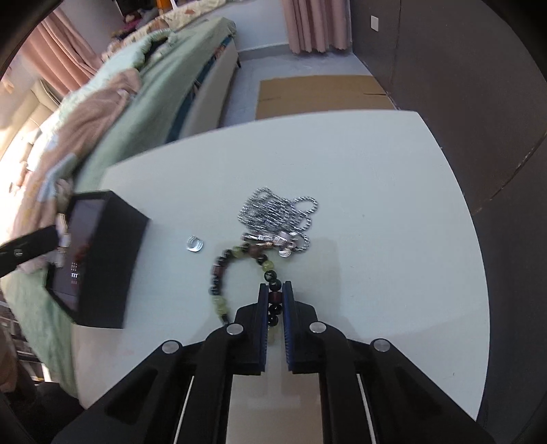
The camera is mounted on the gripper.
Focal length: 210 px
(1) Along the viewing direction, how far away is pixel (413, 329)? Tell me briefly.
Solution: Measured from the camera, pixel (413, 329) is 109 mm away.
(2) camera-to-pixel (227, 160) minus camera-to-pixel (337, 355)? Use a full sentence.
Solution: Seen from the camera, pixel (227, 160) lies further off than pixel (337, 355) by about 133 mm.
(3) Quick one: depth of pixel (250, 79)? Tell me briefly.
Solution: The scene depth at pixel (250, 79) is 1055 mm.
